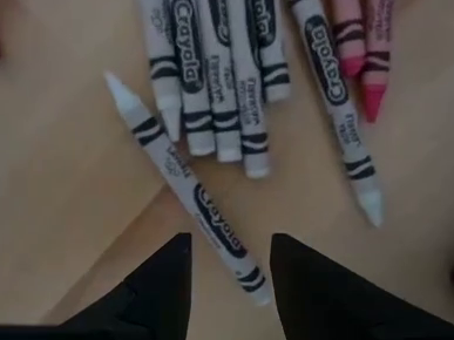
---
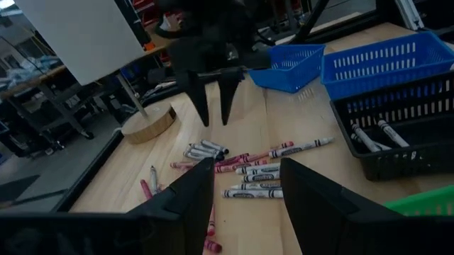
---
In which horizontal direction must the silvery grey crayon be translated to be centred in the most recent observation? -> left
